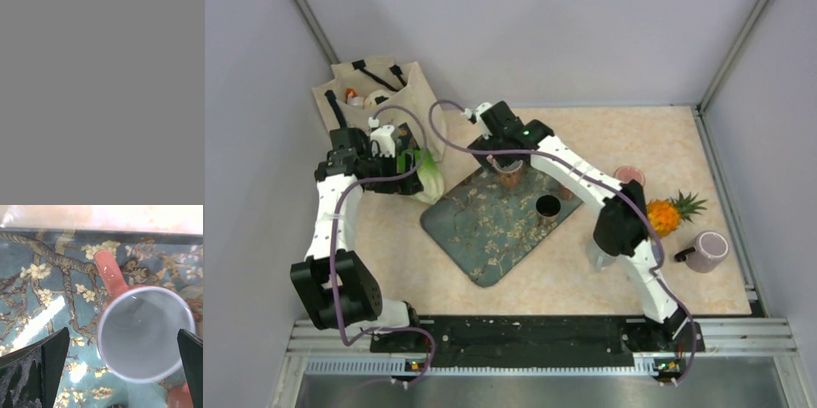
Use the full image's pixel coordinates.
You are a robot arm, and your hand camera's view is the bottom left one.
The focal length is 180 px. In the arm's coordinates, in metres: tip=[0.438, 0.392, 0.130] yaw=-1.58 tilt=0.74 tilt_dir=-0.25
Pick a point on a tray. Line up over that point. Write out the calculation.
Tray: at (0, 302)
Going straight down, the gripper lands at: (109, 311)
Error right in the picture ~ -0.129 m
Error up in the picture ~ 0.015 m
Picture right, in the arm's axes = (cos(yaw), sin(yaw)) = (cos(-1.58), sin(-1.58)) = (-0.009, -1.000)
Picture up, in the arm's axes = (-sin(yaw), cos(yaw)) = (1.000, -0.009)
Move = error right * picture right + error up * picture up = -0.129 * (-0.009, -1.000) + 0.015 * (1.000, -0.009) = (0.016, 0.129) m
Goal = tip + move = (0.438, 0.392) + (0.016, 0.129) = (0.454, 0.521) m
Length of the move = sqrt(0.016**2 + 0.129**2) = 0.130 m
Lined up already (within 0.02 m)? 0.130 >= 0.02, so no
